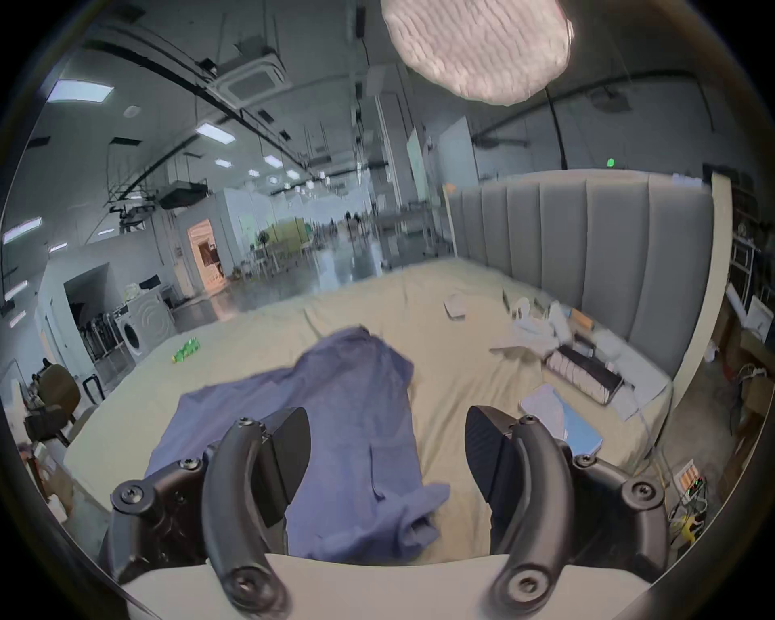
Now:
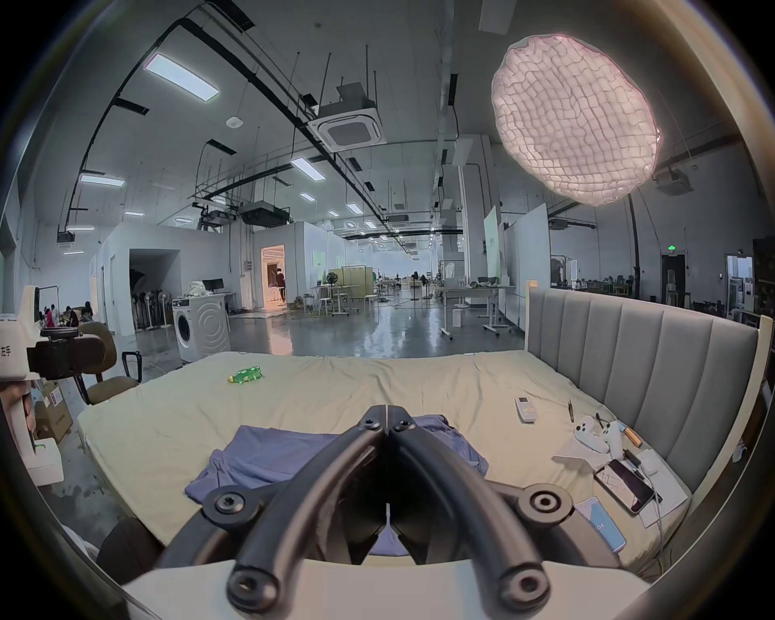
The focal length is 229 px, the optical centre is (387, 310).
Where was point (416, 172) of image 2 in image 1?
[331, 112]
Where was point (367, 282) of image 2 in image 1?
[300, 232]
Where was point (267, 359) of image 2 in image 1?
[204, 330]
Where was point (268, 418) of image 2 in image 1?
[205, 380]
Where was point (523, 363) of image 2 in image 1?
[451, 266]
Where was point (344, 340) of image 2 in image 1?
[289, 295]
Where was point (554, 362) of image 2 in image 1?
[483, 260]
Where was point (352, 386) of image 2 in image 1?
[280, 325]
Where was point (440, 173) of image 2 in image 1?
[356, 108]
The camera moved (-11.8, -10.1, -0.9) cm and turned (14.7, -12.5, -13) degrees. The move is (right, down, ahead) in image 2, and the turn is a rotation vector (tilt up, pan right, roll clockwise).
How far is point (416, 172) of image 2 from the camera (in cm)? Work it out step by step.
Same point in image 1: (331, 112)
Lens distortion: too large to triangulate
Depth by eye ~ 699.5 cm
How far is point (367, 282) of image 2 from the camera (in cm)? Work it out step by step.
Same point in image 1: (300, 232)
Lens distortion: too large to triangulate
Depth by eye ~ 692.1 cm
